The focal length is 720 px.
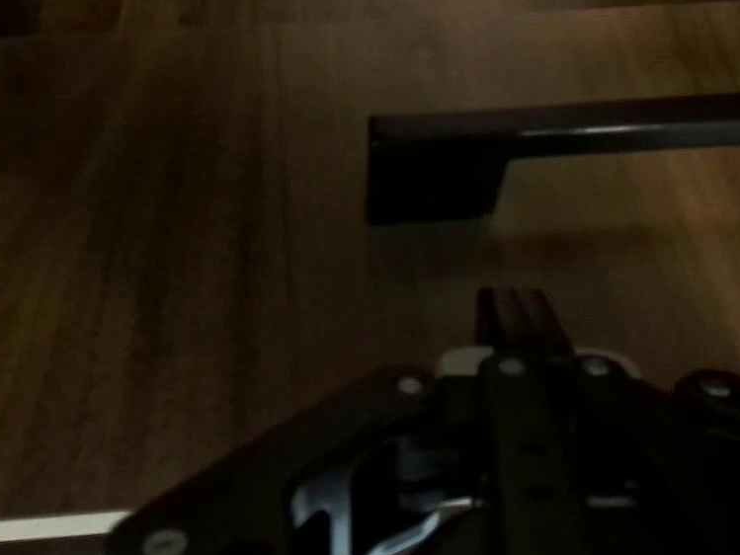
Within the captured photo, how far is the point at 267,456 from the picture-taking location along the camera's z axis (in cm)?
10.3

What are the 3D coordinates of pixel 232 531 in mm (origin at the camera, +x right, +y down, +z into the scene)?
(-17, 31, 89)

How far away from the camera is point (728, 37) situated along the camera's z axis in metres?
0.21

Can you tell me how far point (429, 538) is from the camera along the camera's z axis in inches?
3.60

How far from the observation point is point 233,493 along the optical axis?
3.73 inches

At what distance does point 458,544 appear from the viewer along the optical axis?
0.292 ft

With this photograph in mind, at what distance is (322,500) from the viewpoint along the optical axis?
10.1cm

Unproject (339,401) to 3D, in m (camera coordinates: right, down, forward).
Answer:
(-0.005, 0.020, 0.117)

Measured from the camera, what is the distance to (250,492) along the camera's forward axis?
95 millimetres

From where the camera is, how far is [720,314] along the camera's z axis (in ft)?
0.58

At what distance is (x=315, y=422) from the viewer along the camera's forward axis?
0.11m
